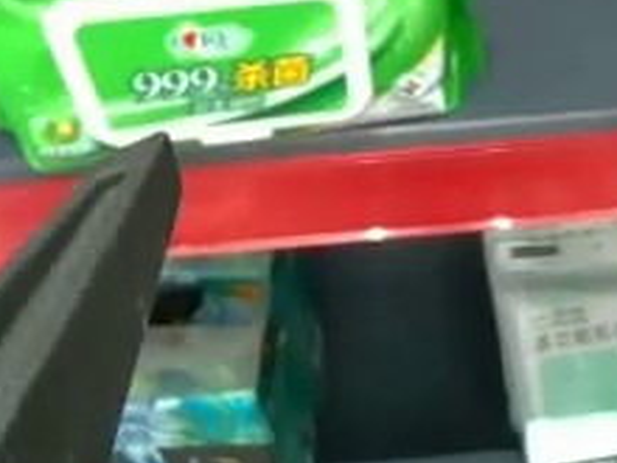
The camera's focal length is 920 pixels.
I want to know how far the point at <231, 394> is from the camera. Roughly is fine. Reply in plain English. The point at <231, 394> is at a depth of 60 centimetres.
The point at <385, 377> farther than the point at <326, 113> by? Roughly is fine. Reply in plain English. Relative to the camera, the point at <385, 377> is deeper than the point at <326, 113> by 44 centimetres.
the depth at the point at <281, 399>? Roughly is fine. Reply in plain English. In this image, the depth of the point at <281, 399> is roughly 67 centimetres.
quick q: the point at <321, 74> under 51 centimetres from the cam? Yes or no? Yes
